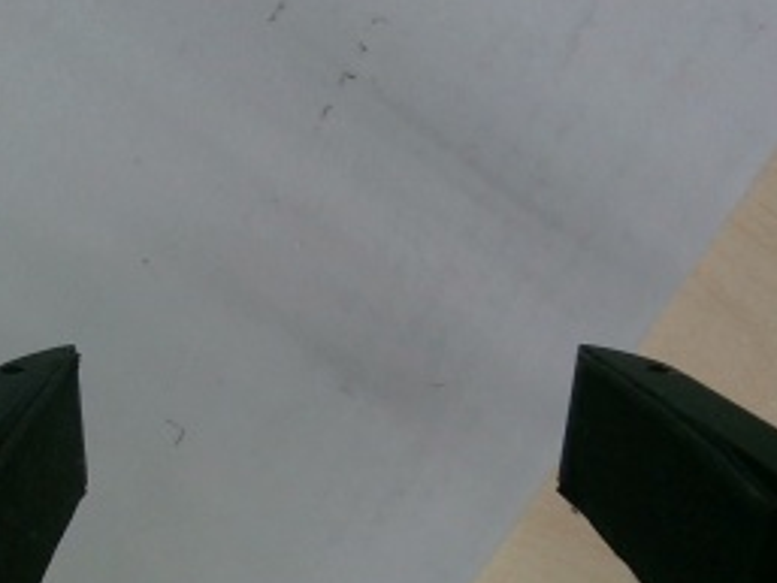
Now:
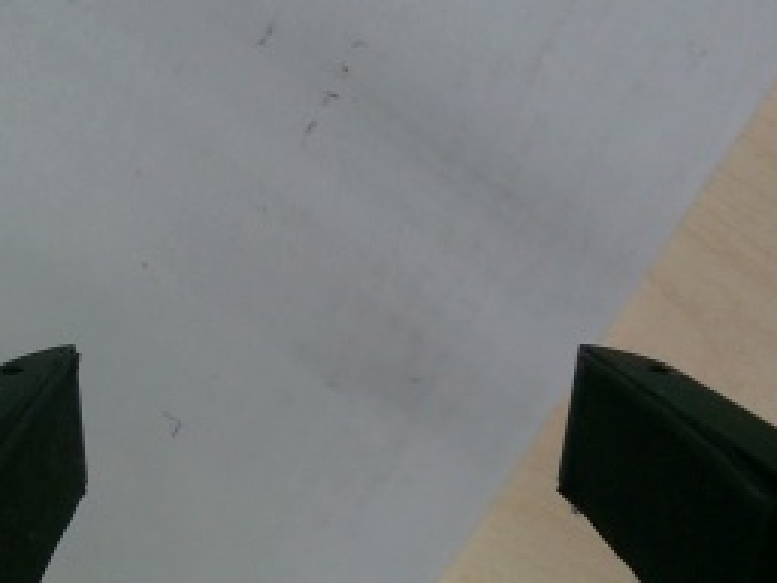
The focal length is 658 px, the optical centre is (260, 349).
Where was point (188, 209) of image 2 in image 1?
[193, 201]
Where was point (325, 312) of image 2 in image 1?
[339, 312]
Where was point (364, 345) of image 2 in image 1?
[382, 348]
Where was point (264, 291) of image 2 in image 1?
[274, 289]
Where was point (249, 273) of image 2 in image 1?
[258, 270]
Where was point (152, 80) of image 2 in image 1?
[154, 60]
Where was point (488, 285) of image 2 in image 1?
[517, 283]
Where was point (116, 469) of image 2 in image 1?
[115, 480]
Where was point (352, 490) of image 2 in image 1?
[368, 504]
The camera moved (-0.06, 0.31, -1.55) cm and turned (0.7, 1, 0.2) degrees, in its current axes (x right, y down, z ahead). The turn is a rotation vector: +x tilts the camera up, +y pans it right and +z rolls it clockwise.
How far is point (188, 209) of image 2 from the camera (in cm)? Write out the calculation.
Match in image 1: (193, 201)
Lens distortion: small
Without the rotation = (193, 201) rotated by (-0.7, -1, -0.2) degrees = (181, 209)
Disparity in x = 181 - 188 = -7 px, too small to triangulate
Depth ≈ 21.0 cm
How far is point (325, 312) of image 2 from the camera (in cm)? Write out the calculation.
Match in image 1: (339, 312)
Lens distortion: small
Without the rotation = (339, 312) rotated by (-0.7, -1, -0.2) degrees = (327, 320)
Disparity in y = 320 - 312 = 8 px, too small to triangulate
Depth ≈ 21.2 cm
